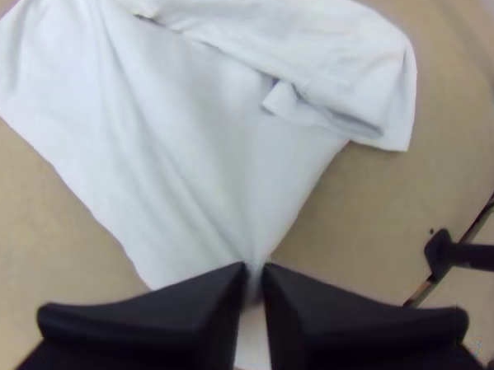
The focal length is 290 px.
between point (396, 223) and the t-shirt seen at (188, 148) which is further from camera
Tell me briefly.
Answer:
Point (396, 223).
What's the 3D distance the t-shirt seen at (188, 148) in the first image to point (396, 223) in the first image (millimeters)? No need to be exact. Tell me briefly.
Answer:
About 222 mm.
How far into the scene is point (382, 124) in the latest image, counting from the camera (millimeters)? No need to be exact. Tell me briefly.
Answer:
Estimated at 266 mm.
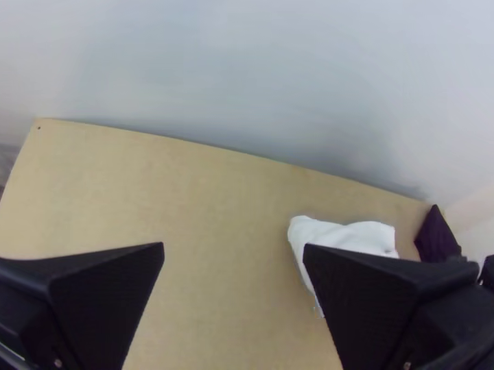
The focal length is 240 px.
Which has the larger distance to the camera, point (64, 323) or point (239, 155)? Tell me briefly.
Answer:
Point (239, 155) sits farther back.
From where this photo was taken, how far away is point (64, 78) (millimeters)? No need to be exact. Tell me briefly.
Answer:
About 290 mm.
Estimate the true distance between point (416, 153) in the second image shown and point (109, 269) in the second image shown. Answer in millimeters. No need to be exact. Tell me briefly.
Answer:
Approximately 637 mm.
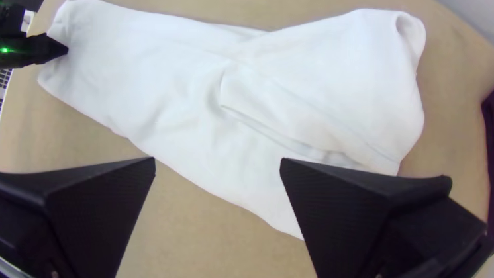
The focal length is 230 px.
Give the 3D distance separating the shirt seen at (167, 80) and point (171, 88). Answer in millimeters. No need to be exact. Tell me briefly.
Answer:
Straight line: 14 mm.
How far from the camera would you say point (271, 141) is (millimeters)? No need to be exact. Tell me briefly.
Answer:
Roughly 233 mm.
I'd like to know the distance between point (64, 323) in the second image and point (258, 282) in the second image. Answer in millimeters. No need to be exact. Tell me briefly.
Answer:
357 mm
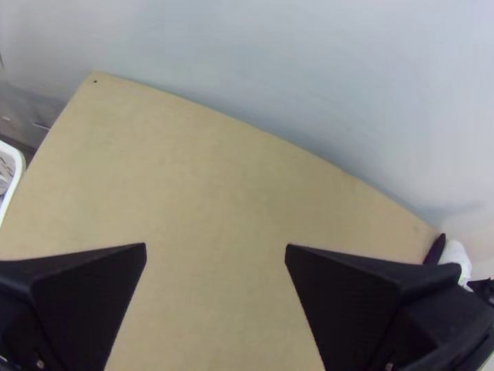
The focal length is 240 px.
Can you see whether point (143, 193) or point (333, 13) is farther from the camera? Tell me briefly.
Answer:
Probably point (143, 193).
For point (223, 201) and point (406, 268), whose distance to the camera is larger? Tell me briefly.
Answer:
My answer is point (223, 201).
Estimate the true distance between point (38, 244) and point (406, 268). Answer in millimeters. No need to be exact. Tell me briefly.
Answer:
412 mm or so.
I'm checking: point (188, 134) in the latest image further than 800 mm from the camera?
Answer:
no
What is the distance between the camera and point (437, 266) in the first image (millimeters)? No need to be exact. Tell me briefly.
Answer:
272 mm, roughly.
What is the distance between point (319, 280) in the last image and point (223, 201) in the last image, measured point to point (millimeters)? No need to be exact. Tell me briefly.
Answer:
Roughly 309 mm.
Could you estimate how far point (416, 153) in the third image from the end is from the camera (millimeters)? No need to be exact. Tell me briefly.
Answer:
The depth is 479 mm.
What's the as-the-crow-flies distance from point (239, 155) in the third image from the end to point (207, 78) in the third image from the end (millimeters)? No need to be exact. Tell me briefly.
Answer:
They're about 167 mm apart.
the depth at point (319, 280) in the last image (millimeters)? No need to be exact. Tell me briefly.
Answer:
Looks like 78 mm.
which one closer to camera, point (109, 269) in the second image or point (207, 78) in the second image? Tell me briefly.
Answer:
Pretty sure it's point (109, 269) in the second image.
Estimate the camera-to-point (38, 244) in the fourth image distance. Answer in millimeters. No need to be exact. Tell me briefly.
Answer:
The camera is 246 mm from point (38, 244) in the fourth image.
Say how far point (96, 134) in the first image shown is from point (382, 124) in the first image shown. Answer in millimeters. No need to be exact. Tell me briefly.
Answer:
Roughly 278 mm in a straight line.
